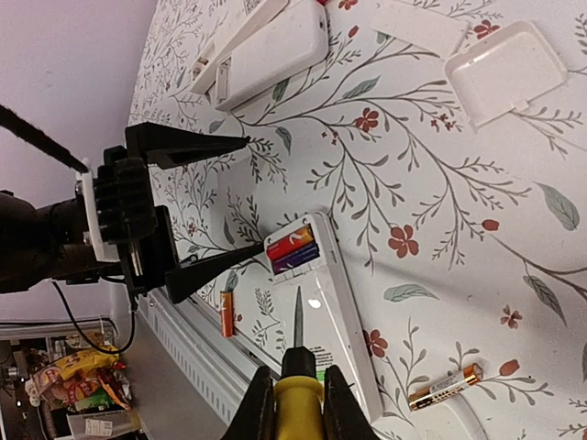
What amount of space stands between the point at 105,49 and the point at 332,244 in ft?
2.269

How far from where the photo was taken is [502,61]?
0.381 feet

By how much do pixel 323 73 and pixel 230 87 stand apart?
0.309ft

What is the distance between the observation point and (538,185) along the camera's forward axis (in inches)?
4.30

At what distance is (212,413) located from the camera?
308mm

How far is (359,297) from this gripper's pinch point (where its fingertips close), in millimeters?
93

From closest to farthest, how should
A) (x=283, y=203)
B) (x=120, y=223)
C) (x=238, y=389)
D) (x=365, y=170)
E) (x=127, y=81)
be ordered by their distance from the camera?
(x=120, y=223) < (x=365, y=170) < (x=283, y=203) < (x=238, y=389) < (x=127, y=81)

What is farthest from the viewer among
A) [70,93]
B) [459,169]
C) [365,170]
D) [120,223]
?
[70,93]

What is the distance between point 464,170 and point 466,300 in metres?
0.063

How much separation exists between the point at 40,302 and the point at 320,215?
743 millimetres

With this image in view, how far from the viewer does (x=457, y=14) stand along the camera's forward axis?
0.427 feet

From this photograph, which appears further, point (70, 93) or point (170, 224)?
point (70, 93)

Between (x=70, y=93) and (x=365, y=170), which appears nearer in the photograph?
(x=365, y=170)

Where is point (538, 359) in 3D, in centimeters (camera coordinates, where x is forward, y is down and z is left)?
(10.4, 6.5, -11.2)

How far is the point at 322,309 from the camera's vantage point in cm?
18.3

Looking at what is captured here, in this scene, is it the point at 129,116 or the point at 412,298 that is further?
the point at 129,116

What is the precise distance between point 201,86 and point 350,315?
0.272 meters

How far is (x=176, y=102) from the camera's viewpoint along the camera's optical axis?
385mm

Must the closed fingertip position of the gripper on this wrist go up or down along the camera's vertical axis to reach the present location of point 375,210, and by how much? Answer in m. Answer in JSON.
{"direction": "up", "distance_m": 0.057}

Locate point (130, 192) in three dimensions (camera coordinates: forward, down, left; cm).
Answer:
(11.6, -1.1, 6.8)

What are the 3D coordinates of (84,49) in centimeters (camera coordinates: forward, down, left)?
(51.0, -37.1, 46.2)

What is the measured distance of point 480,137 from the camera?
129mm

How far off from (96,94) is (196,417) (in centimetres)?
65.4

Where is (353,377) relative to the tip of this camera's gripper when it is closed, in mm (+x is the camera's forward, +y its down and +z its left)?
(73, 41, -33)

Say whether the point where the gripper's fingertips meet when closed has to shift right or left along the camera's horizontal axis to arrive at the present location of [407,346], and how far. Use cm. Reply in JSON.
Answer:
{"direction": "right", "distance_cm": 6.0}

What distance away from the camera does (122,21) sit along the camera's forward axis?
54.4 cm

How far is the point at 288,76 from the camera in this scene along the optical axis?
21.7 centimetres
